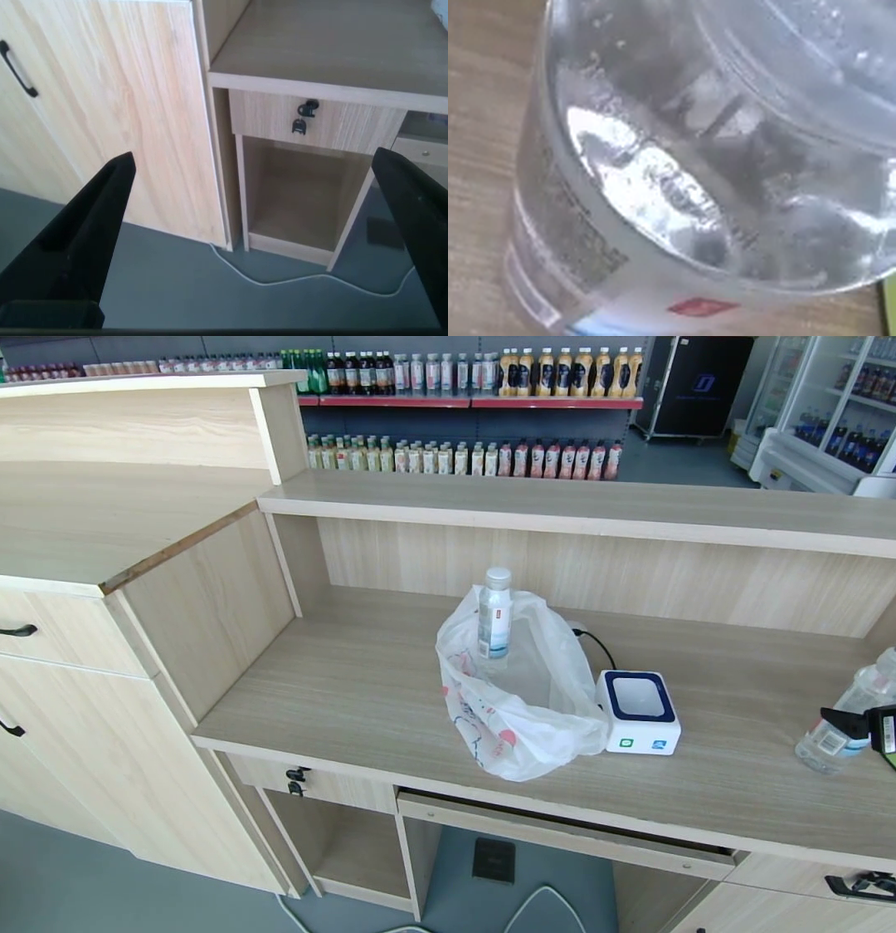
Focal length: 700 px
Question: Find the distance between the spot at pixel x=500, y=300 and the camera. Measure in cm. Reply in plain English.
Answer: The z-distance from the camera to the spot at pixel x=500, y=300 is 21.5 cm.

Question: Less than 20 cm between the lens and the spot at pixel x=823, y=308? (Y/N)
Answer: N

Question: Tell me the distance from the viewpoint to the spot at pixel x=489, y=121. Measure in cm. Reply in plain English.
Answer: The camera depth at the spot at pixel x=489, y=121 is 23.1 cm.

